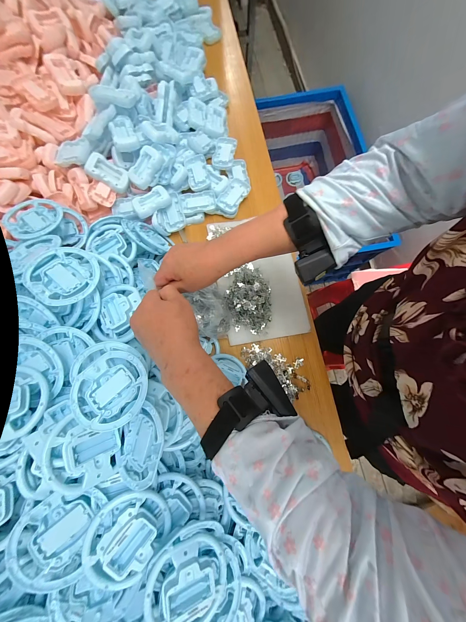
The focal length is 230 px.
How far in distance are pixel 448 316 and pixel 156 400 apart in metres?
0.356

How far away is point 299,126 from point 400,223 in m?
1.316

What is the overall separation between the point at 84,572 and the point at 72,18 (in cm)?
112.5

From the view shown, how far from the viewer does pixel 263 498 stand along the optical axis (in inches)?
6.65

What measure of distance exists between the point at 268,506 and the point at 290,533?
2.2 cm

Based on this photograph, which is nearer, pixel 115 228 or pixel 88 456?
pixel 88 456

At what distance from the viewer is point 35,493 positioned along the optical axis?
0.954 feet

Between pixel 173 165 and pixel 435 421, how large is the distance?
2.146 feet

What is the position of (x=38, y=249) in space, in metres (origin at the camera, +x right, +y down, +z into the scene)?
(-0.357, -0.113, 0.418)

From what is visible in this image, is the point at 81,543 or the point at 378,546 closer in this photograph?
the point at 378,546

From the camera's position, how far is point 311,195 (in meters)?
0.262

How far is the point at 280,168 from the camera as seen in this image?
4.839 ft

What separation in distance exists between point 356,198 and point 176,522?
48.5 cm

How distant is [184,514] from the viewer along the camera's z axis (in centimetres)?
33.5

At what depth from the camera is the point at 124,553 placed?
287mm

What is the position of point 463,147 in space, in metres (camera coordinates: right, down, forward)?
(0.186, -0.132, 0.183)

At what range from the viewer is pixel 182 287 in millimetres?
339

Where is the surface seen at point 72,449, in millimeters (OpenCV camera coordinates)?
(-203, 176, 288)

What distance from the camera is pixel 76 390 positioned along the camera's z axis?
1.065ft

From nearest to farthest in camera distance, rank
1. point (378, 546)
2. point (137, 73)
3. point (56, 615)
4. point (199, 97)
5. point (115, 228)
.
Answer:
point (378, 546) → point (56, 615) → point (115, 228) → point (137, 73) → point (199, 97)

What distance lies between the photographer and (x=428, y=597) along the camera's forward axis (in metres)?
0.120

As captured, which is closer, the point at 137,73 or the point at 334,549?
the point at 334,549

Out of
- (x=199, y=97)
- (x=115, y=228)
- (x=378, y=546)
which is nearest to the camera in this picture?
(x=378, y=546)
